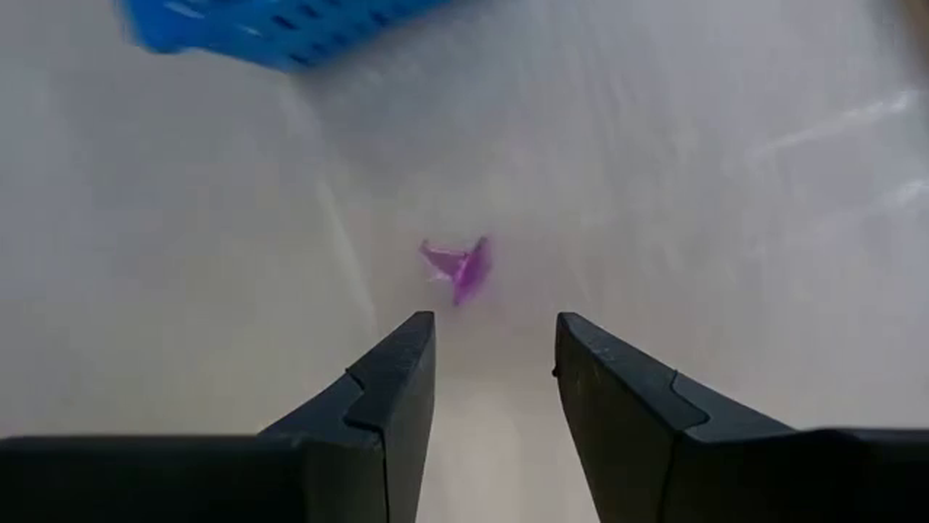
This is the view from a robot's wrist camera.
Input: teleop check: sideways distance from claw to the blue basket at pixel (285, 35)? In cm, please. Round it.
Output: Around 6 cm left.
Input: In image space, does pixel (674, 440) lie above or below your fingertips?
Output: Pixel (674, 440) appears below the fingertips in the photo.
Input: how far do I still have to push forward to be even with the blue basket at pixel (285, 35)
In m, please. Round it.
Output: I'd say 0.05 m.
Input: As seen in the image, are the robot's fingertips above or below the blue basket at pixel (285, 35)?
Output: The robot's fingertips appear below the blue basket at pixel (285, 35) in the image.
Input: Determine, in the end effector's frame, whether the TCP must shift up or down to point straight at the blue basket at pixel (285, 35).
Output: Move up.
